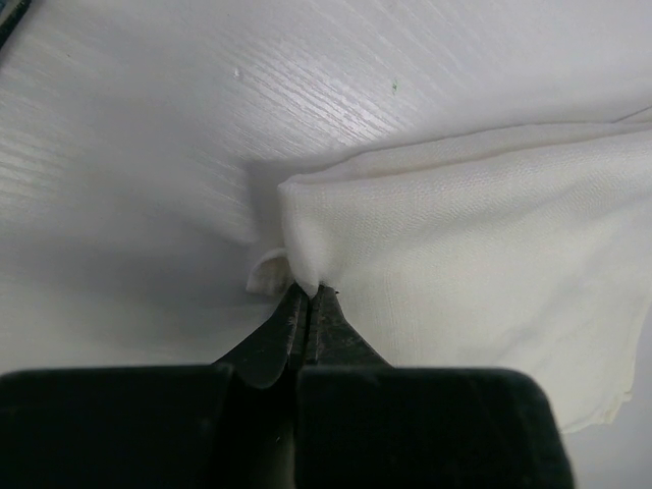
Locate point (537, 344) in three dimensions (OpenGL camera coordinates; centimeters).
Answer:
(11.6, -5.2, -21.9)

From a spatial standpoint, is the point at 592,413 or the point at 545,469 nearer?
the point at 545,469

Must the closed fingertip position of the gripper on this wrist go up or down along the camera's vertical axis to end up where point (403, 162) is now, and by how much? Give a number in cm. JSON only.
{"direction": "up", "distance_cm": 4.7}

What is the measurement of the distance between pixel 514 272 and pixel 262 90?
0.138 metres

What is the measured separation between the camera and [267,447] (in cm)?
5.7

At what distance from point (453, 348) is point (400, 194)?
95 mm

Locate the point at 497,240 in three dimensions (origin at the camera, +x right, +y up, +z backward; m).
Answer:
(0.072, 0.004, -0.169)

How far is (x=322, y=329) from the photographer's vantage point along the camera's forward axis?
3.91 inches

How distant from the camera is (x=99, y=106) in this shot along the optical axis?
0.100 meters

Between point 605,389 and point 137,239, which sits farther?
point 605,389

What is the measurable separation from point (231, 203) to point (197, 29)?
0.160 ft

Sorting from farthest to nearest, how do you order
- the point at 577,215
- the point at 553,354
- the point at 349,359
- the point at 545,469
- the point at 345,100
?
the point at 553,354
the point at 577,215
the point at 345,100
the point at 349,359
the point at 545,469

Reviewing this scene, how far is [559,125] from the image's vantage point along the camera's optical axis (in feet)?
0.527

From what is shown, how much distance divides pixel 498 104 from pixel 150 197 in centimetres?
12.8

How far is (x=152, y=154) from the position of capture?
11.0cm

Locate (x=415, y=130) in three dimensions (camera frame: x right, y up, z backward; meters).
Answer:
(0.031, 0.042, -0.141)

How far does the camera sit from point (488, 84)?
0.144 m

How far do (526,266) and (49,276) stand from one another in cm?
18.7

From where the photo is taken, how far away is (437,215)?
145 millimetres

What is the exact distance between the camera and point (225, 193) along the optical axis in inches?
4.87

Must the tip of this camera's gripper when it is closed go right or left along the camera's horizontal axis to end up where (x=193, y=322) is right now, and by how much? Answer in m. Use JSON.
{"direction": "left", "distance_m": 0.042}

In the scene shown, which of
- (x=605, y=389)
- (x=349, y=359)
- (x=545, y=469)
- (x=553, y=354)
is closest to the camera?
(x=545, y=469)

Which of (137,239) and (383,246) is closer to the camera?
(137,239)

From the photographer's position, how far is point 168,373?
0.112 ft

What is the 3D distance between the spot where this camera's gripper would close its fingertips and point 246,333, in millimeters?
30

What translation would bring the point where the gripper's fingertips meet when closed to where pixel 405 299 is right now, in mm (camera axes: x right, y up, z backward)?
(38, -4, -18)
